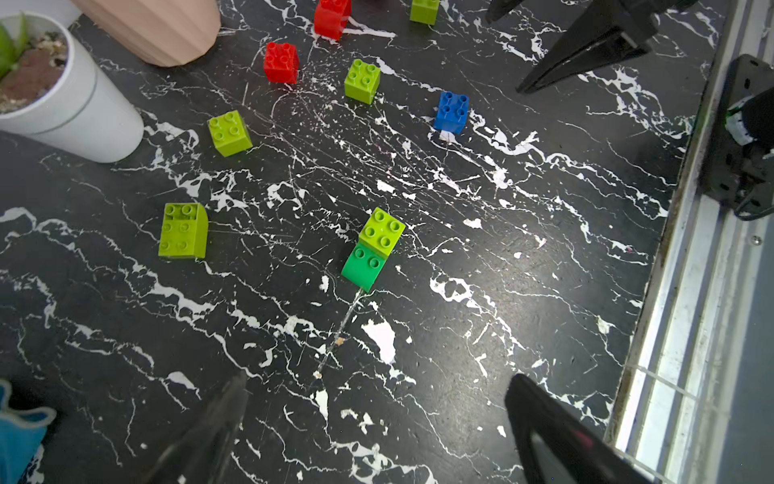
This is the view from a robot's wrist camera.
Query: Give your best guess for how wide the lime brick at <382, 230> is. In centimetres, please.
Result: Roughly 3.1 centimetres.
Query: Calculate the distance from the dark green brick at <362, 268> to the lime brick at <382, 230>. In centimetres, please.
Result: Roughly 4.0 centimetres.
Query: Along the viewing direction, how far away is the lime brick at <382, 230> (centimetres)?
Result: Roughly 24.1 centimetres.
